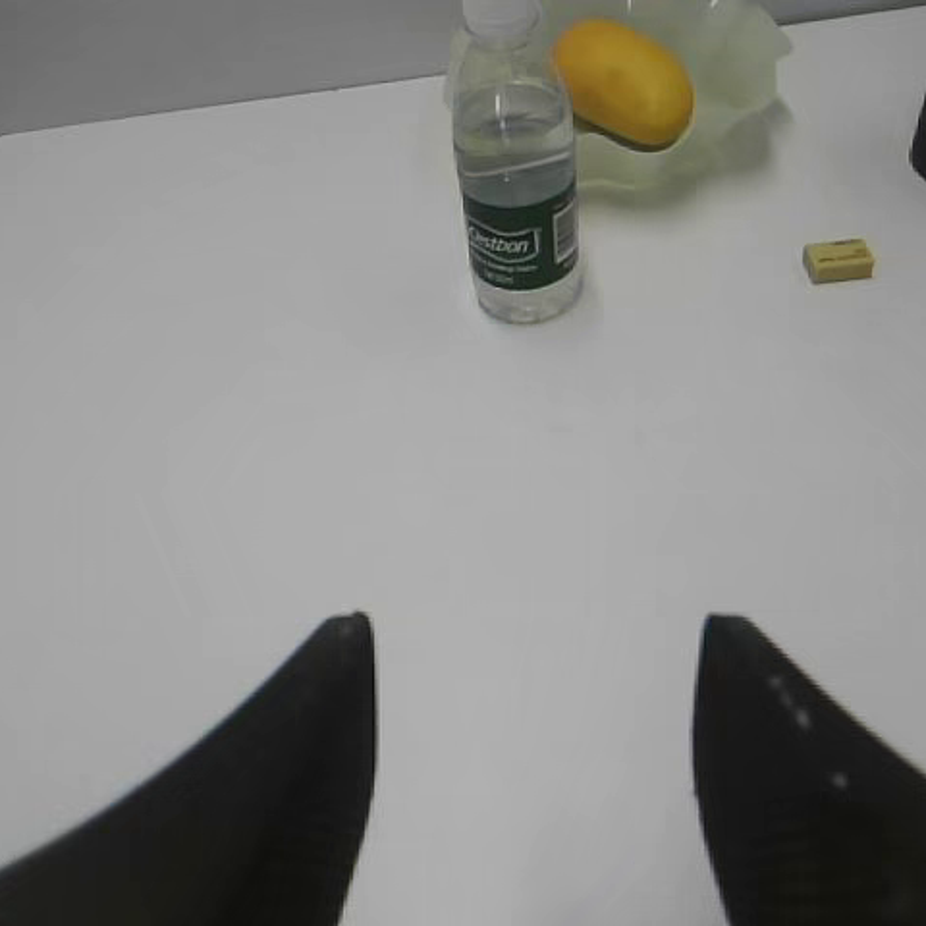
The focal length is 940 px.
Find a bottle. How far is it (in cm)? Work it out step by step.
Position in the image: (516, 184)
Opposite edges: (457, 167), (575, 152)
Size in pixels = sqrt((575 - 457)^2 + (167 - 152)^2) = 119 px
True size ≈ 5.7 cm
Depth = focal length * true size / size in pixels = 940 * 5.7 / 119 = 45.0 cm
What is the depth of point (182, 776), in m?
0.08
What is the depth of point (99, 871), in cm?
6.7
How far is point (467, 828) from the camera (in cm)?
33.9
